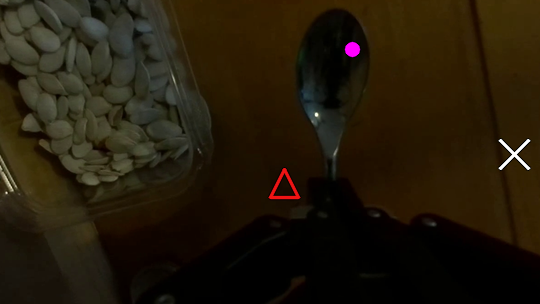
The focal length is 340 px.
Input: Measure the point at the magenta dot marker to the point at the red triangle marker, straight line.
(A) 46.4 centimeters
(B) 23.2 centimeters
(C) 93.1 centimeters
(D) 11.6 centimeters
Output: D
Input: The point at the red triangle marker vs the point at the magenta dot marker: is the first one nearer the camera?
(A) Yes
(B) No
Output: B
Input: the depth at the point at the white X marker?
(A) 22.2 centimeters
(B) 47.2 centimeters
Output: A
